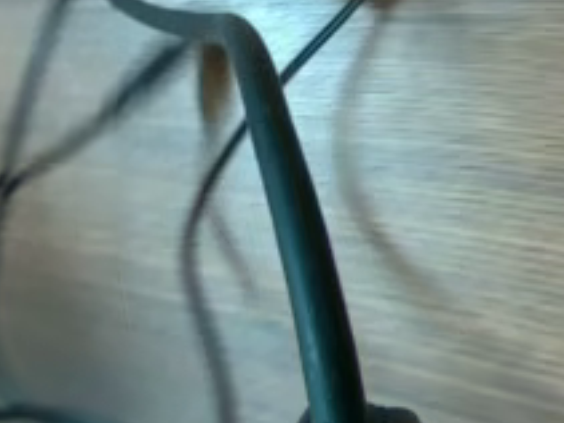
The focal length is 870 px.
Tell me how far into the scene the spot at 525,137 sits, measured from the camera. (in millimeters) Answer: About 242 millimeters.
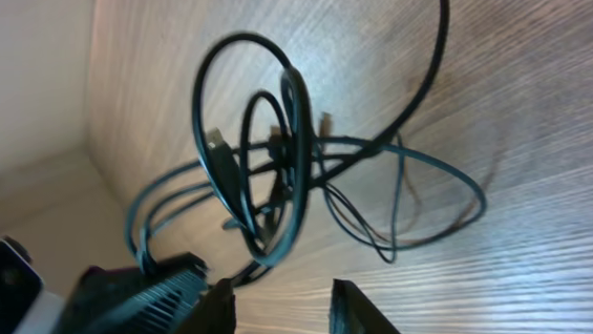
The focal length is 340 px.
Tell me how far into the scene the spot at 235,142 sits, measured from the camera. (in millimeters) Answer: About 419 millimeters.
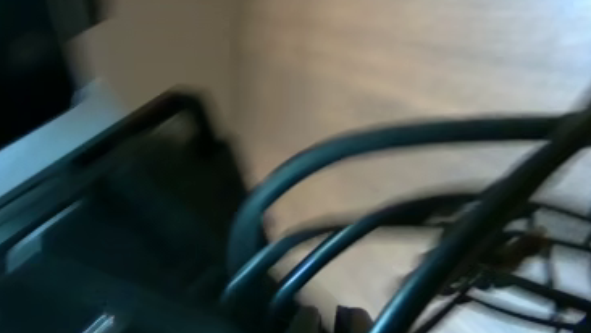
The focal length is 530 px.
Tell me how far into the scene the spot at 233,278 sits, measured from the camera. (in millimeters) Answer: About 116 millimeters.
